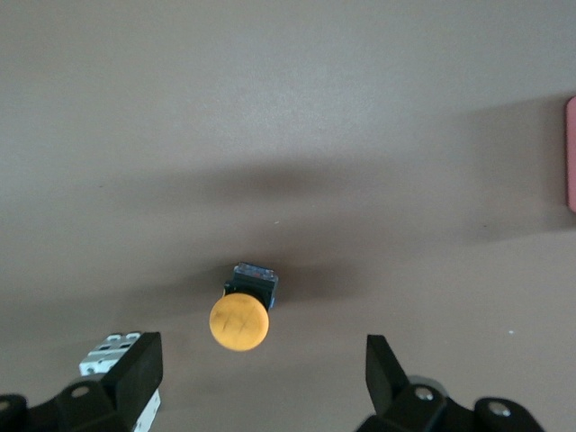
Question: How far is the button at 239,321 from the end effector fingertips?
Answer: 6.4 cm

